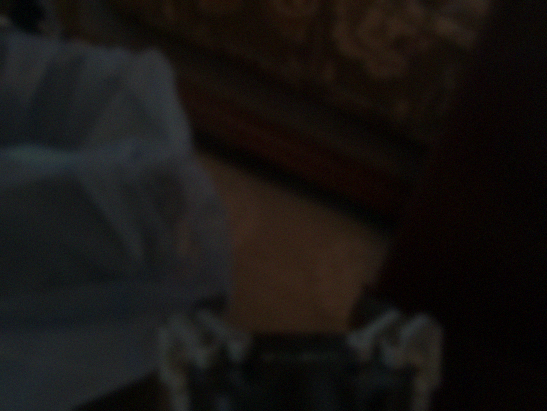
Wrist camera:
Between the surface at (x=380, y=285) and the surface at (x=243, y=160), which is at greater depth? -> the surface at (x=243, y=160)
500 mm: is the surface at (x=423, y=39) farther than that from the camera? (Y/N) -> Y
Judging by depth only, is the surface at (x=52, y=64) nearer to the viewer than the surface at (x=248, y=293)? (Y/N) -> Y
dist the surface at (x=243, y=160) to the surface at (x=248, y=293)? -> 509 mm
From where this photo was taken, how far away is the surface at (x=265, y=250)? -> 641 mm
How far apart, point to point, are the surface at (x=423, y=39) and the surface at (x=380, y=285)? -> 439 mm
